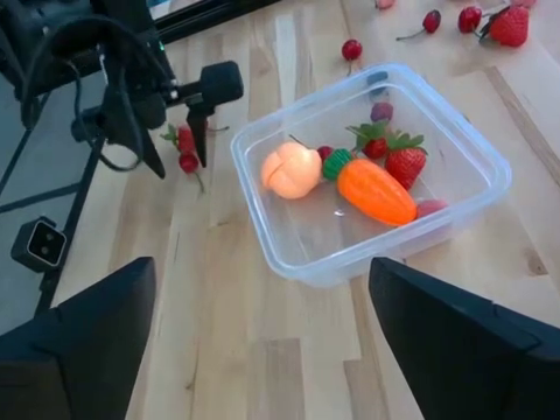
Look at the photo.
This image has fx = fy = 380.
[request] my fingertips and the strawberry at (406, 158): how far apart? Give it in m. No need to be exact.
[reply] Estimated at 0.25 m.
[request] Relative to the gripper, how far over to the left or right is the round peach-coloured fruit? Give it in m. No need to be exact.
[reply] That's 0.04 m right.
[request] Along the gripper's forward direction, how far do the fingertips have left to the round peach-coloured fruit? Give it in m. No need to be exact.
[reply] Approximately 0.23 m.
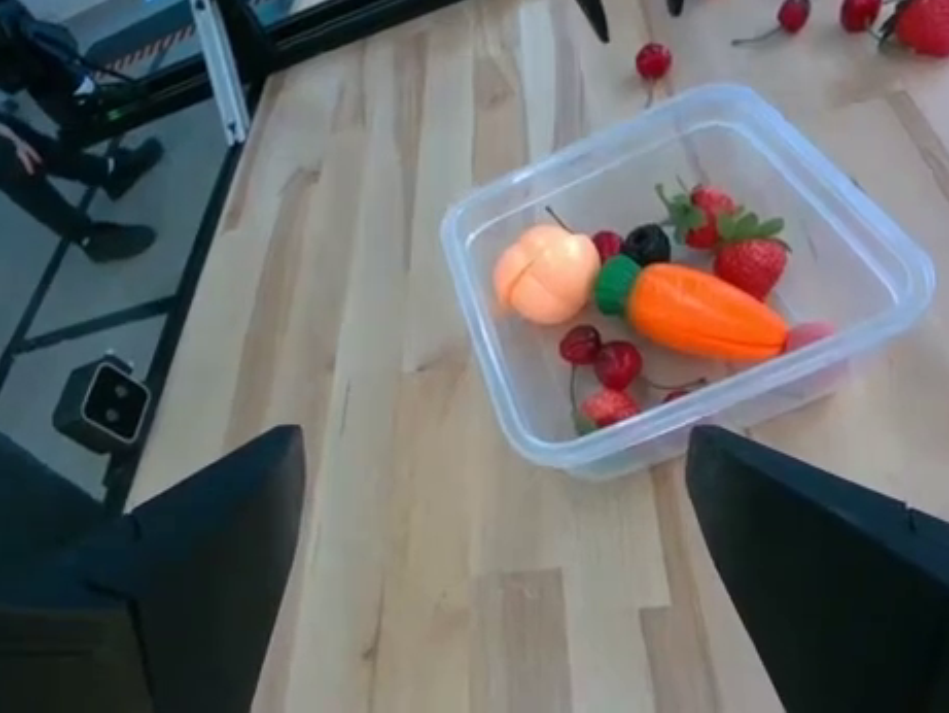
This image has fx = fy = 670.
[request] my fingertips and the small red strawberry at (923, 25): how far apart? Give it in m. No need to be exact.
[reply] Estimated at 0.42 m.
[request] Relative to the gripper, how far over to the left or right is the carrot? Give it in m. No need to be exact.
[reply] That's 0.10 m right.
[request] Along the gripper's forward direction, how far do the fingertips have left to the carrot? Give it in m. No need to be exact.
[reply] Approximately 0.19 m.
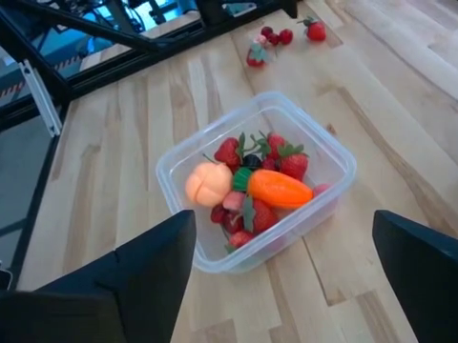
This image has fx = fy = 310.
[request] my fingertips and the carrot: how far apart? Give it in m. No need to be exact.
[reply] Estimated at 0.21 m.
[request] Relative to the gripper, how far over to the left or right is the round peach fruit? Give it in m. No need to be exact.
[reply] That's 0.07 m left.
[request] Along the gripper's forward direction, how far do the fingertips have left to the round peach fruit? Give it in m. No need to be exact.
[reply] Approximately 0.22 m.
